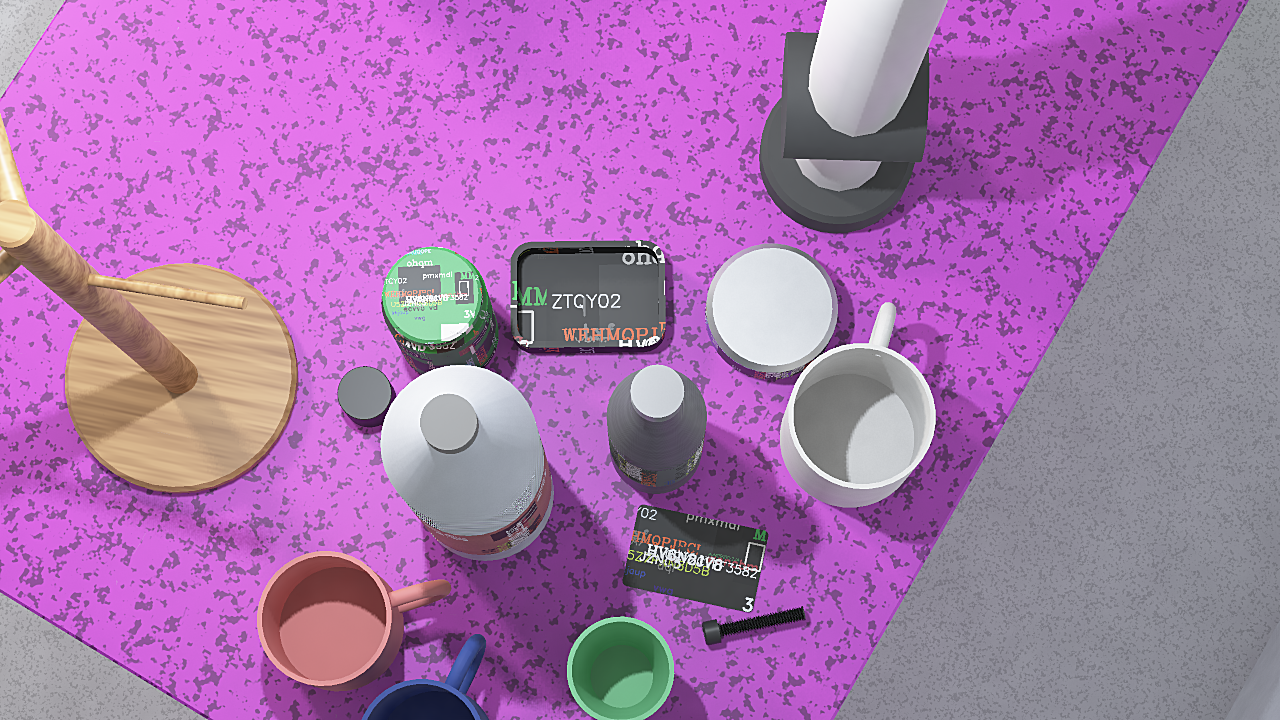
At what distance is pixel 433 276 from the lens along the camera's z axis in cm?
150.3

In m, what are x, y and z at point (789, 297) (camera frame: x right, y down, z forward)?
(0.096, -0.040, 1.603)

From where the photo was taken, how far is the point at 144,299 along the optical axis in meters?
1.626

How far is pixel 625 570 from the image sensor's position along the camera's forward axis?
160.8cm

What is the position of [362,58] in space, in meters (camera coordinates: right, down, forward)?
(-0.186, -0.202, 1.668)

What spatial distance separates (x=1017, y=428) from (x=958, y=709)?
26.5 cm

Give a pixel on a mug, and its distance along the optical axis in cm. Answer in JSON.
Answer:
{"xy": [336, 619], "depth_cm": 159.9}

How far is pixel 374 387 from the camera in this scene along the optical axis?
5.234ft

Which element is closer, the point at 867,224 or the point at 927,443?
the point at 927,443

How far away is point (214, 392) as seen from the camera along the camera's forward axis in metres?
1.615

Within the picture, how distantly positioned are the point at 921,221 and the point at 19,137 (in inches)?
23.68

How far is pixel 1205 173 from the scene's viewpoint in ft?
7.724

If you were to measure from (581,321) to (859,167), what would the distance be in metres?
0.212

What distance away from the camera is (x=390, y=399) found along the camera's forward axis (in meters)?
1.594

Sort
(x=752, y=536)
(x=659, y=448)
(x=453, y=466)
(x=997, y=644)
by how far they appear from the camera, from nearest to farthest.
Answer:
(x=453, y=466) < (x=659, y=448) < (x=752, y=536) < (x=997, y=644)

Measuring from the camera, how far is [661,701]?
59.72 inches

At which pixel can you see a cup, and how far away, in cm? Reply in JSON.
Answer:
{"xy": [620, 669], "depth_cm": 159.3}

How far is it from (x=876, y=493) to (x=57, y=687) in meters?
1.014

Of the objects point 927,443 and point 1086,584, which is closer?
point 927,443
